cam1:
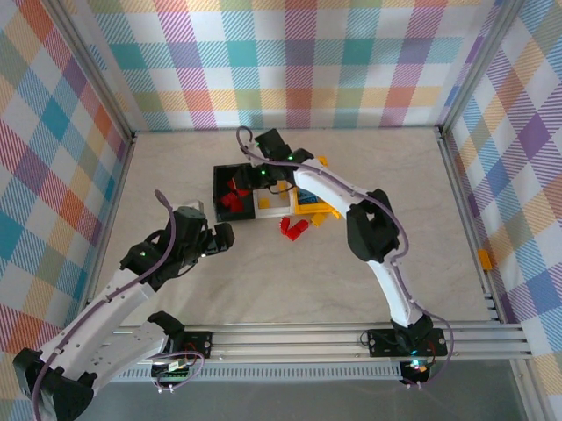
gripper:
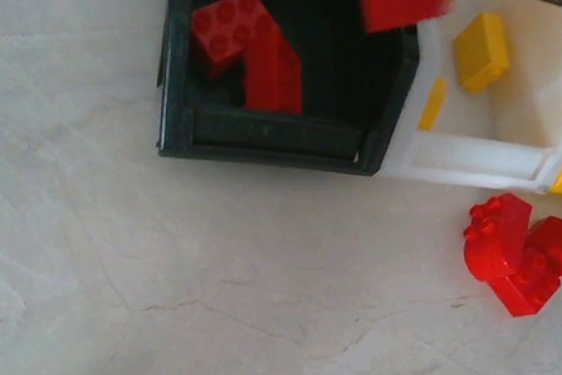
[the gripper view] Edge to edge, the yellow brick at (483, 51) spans 3.7 centimetres.
